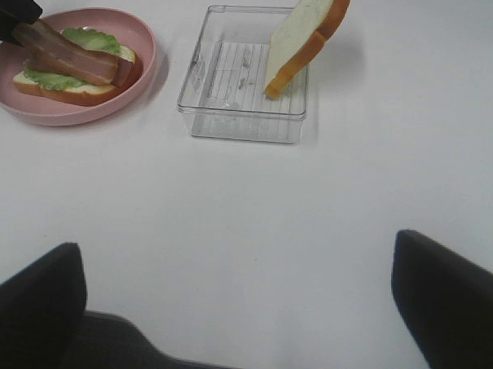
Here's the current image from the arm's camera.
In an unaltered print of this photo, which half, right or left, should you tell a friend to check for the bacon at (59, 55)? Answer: left
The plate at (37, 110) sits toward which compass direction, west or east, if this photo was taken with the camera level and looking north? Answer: west
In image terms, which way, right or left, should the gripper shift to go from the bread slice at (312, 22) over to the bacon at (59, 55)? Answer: left
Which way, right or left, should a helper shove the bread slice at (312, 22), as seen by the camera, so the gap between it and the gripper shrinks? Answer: left
